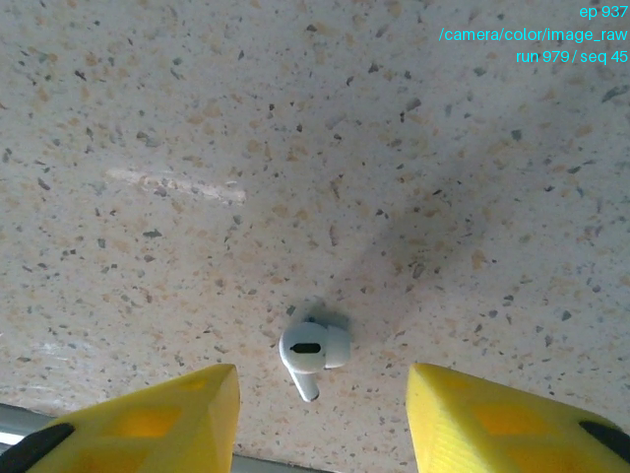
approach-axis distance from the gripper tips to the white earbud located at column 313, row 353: 2.0 cm
